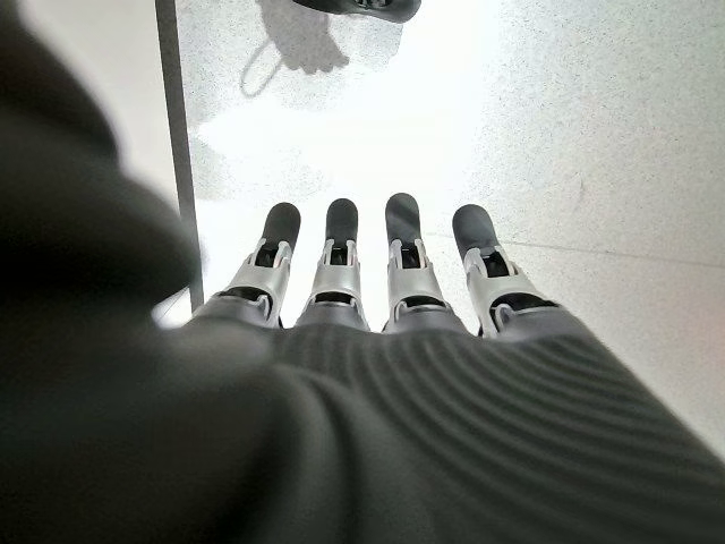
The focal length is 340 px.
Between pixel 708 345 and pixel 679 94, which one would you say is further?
pixel 708 345

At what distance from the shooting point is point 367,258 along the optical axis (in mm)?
511

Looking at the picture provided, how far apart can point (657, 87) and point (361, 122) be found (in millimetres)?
342

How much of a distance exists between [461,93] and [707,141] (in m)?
0.310

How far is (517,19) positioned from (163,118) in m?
0.394

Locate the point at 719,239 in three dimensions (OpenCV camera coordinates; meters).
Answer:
(0.533, -0.047, 0.452)

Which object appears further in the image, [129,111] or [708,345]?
[708,345]

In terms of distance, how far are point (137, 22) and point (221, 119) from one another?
0.136 metres

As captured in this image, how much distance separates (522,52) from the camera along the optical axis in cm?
37.8

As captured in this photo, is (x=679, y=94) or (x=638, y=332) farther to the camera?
(x=638, y=332)

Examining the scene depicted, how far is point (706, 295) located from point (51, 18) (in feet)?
2.693

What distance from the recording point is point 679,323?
50.6 centimetres

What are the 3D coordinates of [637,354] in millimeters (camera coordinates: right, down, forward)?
(485, 128, 535)

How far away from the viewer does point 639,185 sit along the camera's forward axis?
43.0 cm

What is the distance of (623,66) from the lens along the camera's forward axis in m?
0.375

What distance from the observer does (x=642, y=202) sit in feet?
1.440

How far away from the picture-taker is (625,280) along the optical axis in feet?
1.588

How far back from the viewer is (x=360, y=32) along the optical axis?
1.242 ft

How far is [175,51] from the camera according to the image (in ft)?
1.218

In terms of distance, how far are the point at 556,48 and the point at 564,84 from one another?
0.132 feet

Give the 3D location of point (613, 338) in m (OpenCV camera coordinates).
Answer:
(0.437, 0.100, 0.525)
